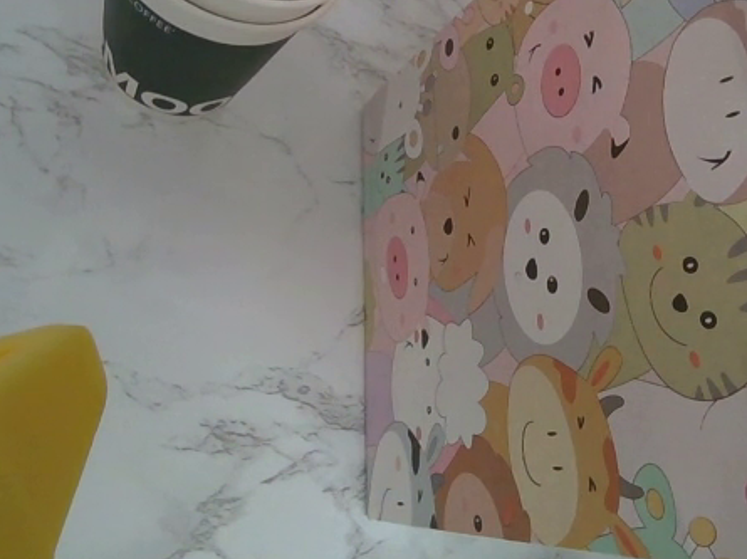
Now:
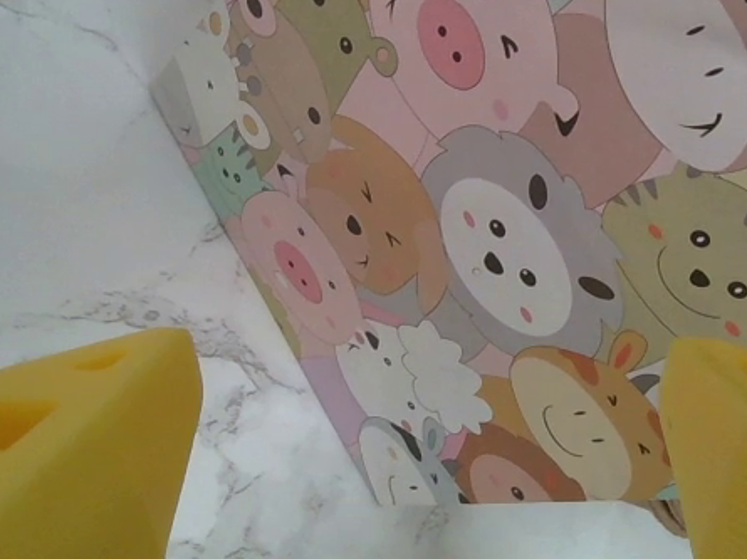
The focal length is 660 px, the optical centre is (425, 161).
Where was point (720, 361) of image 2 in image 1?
on the gripper
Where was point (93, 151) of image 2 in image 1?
[267, 244]
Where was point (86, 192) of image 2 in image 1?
[260, 279]
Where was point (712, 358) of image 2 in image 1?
on the gripper
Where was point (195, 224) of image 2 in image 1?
[344, 309]
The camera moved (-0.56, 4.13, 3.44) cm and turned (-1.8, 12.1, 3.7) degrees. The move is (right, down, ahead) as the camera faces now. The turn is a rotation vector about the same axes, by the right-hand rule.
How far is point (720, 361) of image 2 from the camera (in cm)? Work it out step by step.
In image 1: it moves with the camera, so can't triangulate
Depth ≈ 8.1 cm
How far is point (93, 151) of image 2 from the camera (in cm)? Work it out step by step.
In image 1: (267, 244)
Lens distortion: small
With the camera's turn undone = (267, 244) rotated by (1.8, -12.1, -3.7) degrees = (116, 244)
Parallax in y = 244 - 151 = 93 px
Pixels from centre = 244 - 161 = 83 px
Depth = (focal length × move down - pixels from centre × move ahead) / parallax = (660 × 4.13 - 83 × 3.44) / 93 = (2725.8 - 285.52) / 93 = 2440.28 / 93 = 26.2 cm
